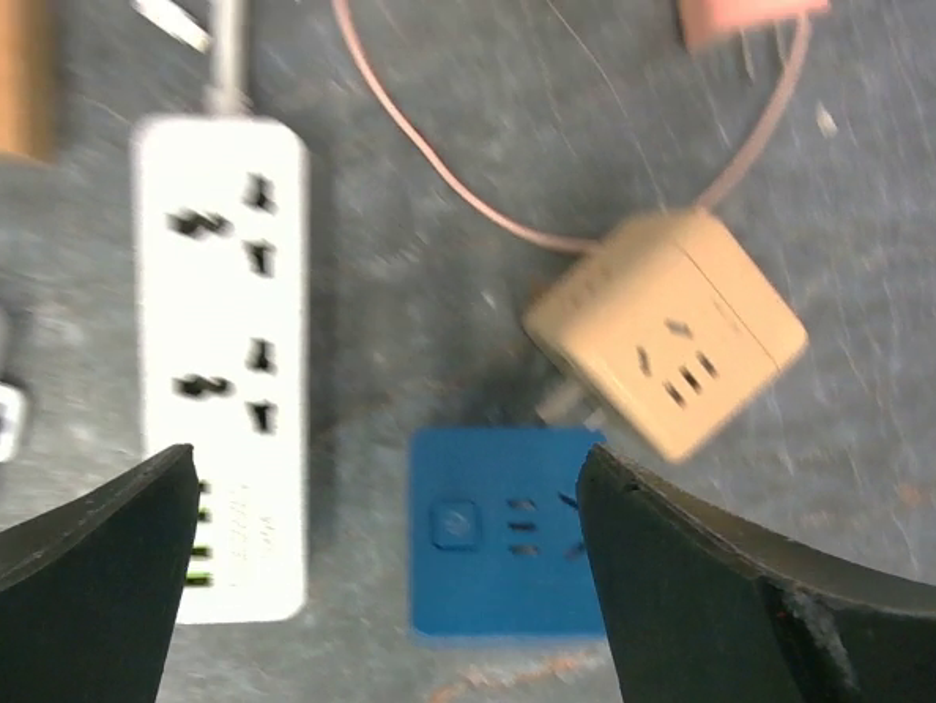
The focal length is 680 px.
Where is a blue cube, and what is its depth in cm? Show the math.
Location: (503, 527)
Edge pixels: (506, 427), (506, 636)
Size in pixels = 636 - 427 = 209 px
Real size ≈ 7.2 cm
Depth = focal length × real size / size in pixels = 680 × 7.2 / 209 = 23.4 cm
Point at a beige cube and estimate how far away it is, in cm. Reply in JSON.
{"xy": [668, 331], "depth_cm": 19.6}
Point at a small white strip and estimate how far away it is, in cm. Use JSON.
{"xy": [219, 379], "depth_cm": 21.1}
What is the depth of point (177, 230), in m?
0.203
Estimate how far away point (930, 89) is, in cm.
25.7
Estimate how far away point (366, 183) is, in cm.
23.7
